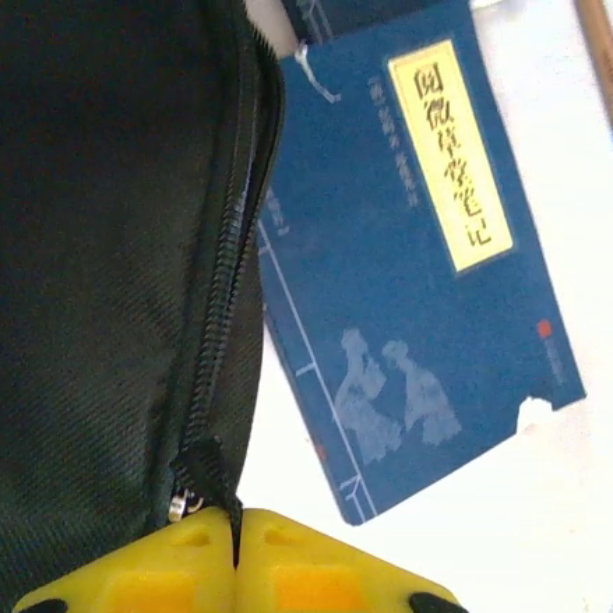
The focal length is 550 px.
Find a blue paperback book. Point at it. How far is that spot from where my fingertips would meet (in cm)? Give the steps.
Where the fingertips would meet: pixel (238, 538), depth ≈ 9.4 cm
Blue paperback book: pixel (411, 279), depth ≈ 22.9 cm
Forward = object depth - fingertip depth = 22.9 - 9.4 = 13.5 cm
Right of the fingertips ≈ 7.4 cm
Down from the fingertips ≈ -5.8 cm
Distance = √(forward² + right² + down²) = √(13.5² + 7.4² + (-5.8)²) = 16.5 cm
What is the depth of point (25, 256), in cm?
16.2
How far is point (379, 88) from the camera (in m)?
0.22
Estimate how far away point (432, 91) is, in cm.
23.1
